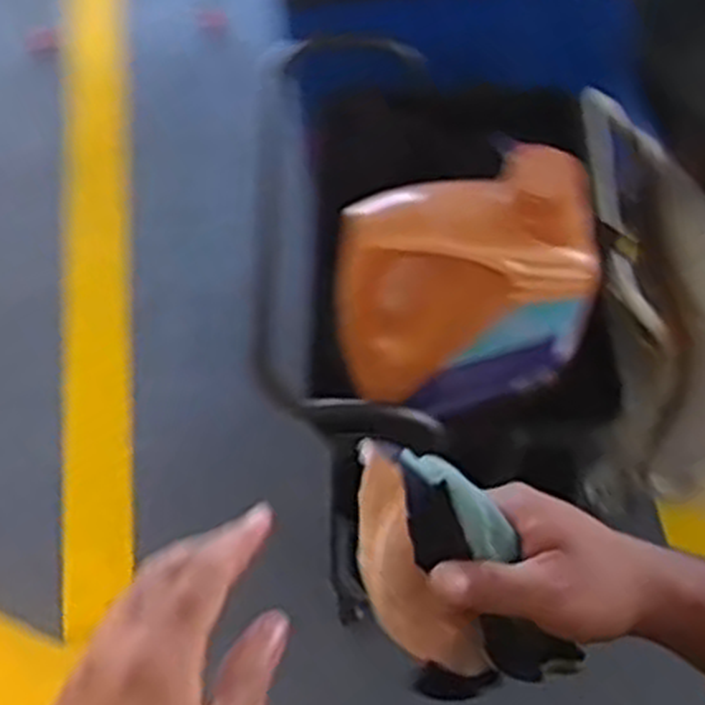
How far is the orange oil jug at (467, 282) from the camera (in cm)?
79.3
